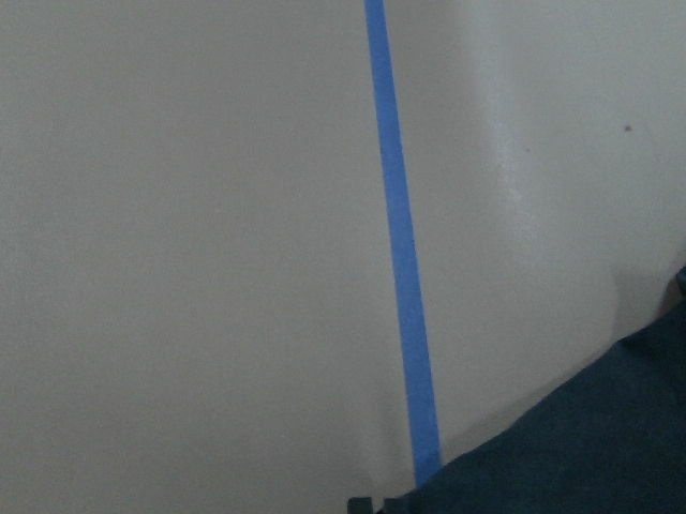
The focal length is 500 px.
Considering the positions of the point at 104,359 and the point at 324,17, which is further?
the point at 324,17

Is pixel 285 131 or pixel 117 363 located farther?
pixel 285 131

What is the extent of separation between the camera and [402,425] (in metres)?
0.17

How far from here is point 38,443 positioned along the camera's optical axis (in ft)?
0.53

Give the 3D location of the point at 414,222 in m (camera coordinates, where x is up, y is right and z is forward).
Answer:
(0.016, 0.030, 0.211)

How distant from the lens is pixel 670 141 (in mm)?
245

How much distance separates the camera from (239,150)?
0.22m

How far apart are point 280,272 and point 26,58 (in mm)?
161

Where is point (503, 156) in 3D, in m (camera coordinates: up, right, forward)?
(0.048, 0.074, 0.231)

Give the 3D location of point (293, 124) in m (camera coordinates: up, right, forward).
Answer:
(0.062, -0.023, 0.228)

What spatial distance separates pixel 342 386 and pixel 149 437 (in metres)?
0.07

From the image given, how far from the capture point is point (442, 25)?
10.45 inches

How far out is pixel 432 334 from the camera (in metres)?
0.19

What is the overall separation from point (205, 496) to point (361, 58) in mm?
206

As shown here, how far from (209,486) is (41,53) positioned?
21.0 cm

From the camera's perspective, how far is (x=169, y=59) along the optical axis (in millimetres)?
238

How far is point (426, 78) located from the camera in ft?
0.81

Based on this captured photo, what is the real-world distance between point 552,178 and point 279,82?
13.5 cm

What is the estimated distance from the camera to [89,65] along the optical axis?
0.23 m

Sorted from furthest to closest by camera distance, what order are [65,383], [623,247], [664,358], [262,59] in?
[262,59] → [623,247] → [664,358] → [65,383]

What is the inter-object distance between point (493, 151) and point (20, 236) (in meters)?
0.20

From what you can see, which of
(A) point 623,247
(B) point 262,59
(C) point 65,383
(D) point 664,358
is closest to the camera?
(C) point 65,383

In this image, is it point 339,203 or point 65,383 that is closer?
point 65,383
